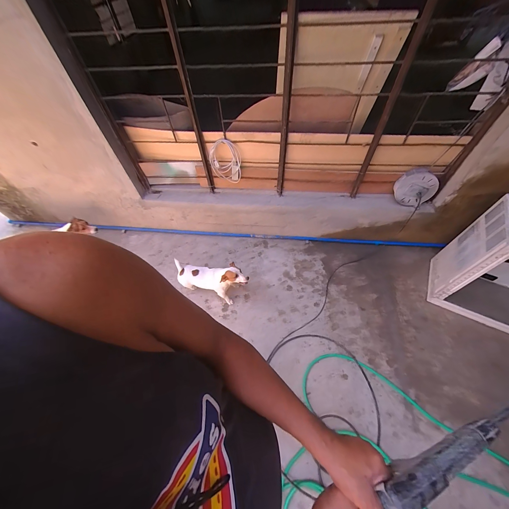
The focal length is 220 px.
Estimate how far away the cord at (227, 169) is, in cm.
154.2
